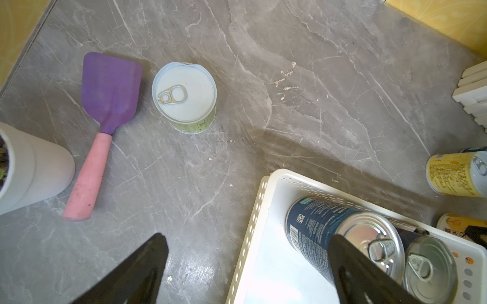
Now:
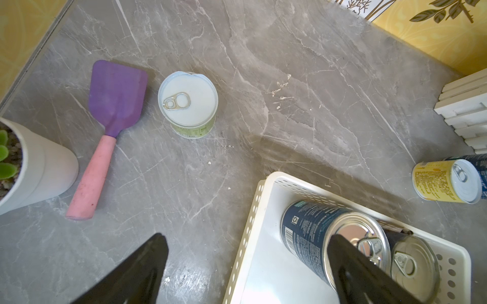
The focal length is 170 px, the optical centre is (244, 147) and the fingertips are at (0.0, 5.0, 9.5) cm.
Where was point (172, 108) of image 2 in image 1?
[168, 102]
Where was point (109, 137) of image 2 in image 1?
[104, 135]
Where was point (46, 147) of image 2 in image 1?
[36, 147]
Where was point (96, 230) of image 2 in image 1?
[96, 229]
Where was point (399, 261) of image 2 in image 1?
[413, 264]
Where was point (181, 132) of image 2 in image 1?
[179, 127]
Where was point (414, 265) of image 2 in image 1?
[430, 267]
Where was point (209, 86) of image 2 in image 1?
[206, 77]
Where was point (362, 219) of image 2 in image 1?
[374, 220]
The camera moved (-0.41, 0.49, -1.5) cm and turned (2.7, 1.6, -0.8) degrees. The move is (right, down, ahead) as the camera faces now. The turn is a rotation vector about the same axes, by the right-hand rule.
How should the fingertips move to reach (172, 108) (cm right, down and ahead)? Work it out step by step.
Match in image 1: (168, 102)
Lens distortion: small
Without the rotation = (168, 102) rotated by (-2.7, -1.6, 0.8) degrees = (164, 109)
Disparity in x = 164 - 172 = -8 px, too small to triangulate
Estimated depth ≈ 21.8 cm
Right of the camera ≈ -9.2 cm
Down from the camera ≈ -4.7 cm
Offset = (right, down, depth) - fingertips = (-9.2, -4.7, 21.8) - (0.0, 5.0, 9.5) = (-9.2, -9.7, 12.3) cm
Would closing now pinch that exact spot? no
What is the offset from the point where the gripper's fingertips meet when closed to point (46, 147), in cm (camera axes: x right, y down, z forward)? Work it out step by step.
Match in image 1: (36, 147)
Lens distortion: small
Without the rotation = (36, 147) rotated by (-2.7, -1.6, 0.8) degrees = (24, 152)
Disparity in x = 24 - 46 = -22 px
Pixels from centre = 24 - 244 = -220 px
Depth = (focal length * move right - pixels from centre * move ahead) / disparity = (170 * (-0.41) - (-220) * (-1.5)) / (-22) = (-69.7 - 330) / (-22) = -399.7 / (-22) = 18.2 cm
Right of the camera = (x - centre x) * depth / focal length = (46 - 244) * 18.2 / 170 = -21.2 cm
Down from the camera = (y - centre y) * depth / focal length = (147 - 147) * 18.2 / 170 = 0.0 cm
Offset = (right, down, depth) - fingertips = (-21.2, 0.0, 18.2) - (0.0, 5.0, 9.5) = (-21.2, -5.0, 8.7) cm
Would closing now pinch that exact spot? no
